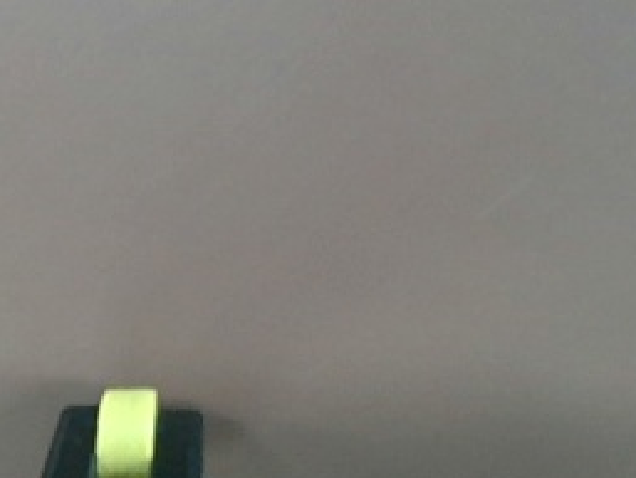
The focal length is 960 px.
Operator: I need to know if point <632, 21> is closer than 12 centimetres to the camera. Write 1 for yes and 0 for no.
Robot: 0
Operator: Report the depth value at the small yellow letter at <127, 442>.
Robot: In camera coordinates, the small yellow letter at <127, 442> has a depth of 15.3 centimetres.
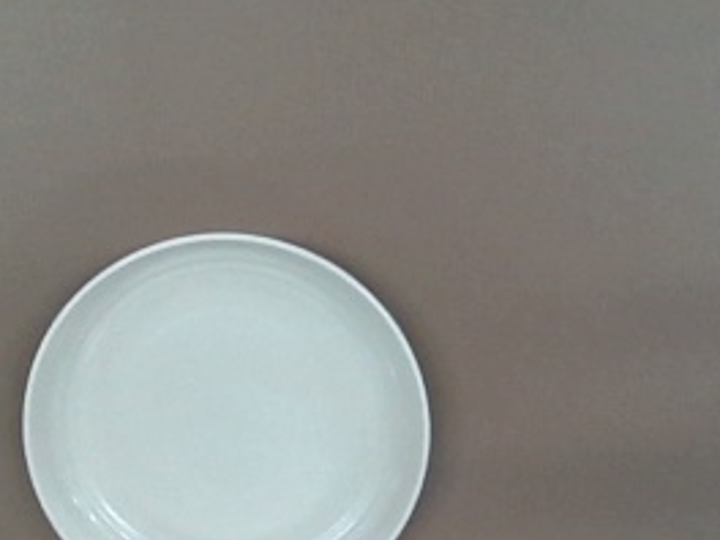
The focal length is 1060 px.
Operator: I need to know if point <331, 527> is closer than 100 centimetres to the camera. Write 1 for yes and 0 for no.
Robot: 1
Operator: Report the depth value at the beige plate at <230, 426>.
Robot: In camera coordinates, the beige plate at <230, 426> has a depth of 52.8 centimetres.
